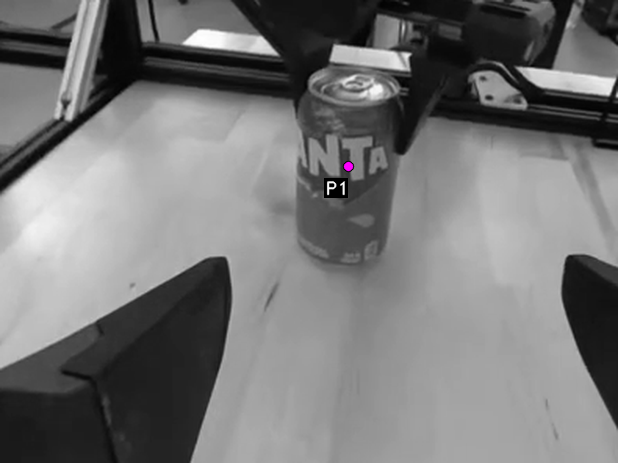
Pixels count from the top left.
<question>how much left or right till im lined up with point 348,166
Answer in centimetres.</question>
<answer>left by 1 cm</answer>
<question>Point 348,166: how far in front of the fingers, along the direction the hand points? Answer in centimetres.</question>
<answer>approximately 19 cm</answer>
